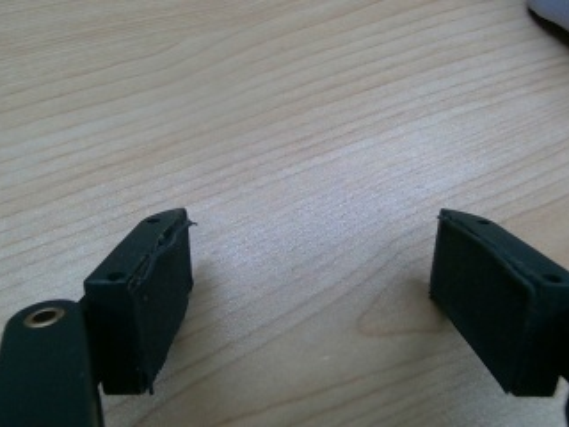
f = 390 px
Prompt: I'd like the distance from the camera to point column 64, row 191.
Response: 0.122 metres.

Prompt: how far behind point column 240, row 278, depth-wise, is point column 75, row 38?
Response: 0.048 metres more distance.

Prompt: What's the depth of point column 514, row 385 in this frame?
Response: Somewhere near 0.070 metres.

Prompt: What distance is point column 191, row 47 from the camera at?
Response: Around 0.156 metres.

Prompt: What depth would a depth sensor at the camera report for point column 137, row 111?
Response: Its depth is about 0.139 metres.

Prompt: What's the distance to point column 114, row 340 from the camera position?
Response: The camera is 0.066 metres from point column 114, row 340.

Prompt: How far apart, point to point, are point column 75, row 38 and point column 514, row 385?
Response: They're about 0.188 metres apart.

